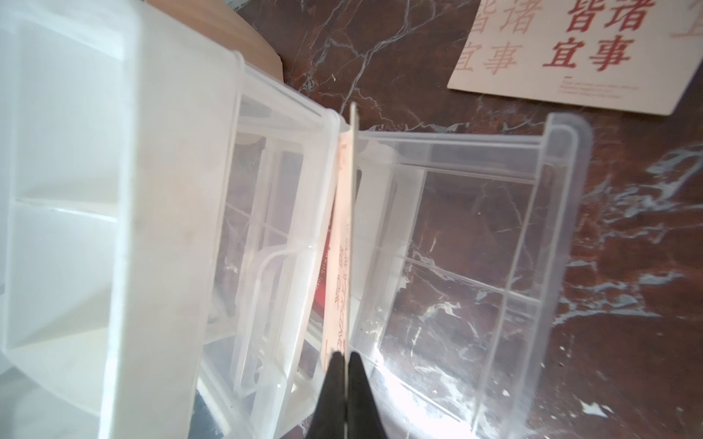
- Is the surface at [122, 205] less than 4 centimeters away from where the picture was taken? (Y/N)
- N
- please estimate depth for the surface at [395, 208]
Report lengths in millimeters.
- roughly 267 millimeters
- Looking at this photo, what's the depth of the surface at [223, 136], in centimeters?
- roughly 9 centimeters
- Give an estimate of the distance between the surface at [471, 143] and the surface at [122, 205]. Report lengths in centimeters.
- roughly 24 centimeters
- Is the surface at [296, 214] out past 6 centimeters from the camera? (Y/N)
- Y
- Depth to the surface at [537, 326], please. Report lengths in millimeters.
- roughly 191 millimeters
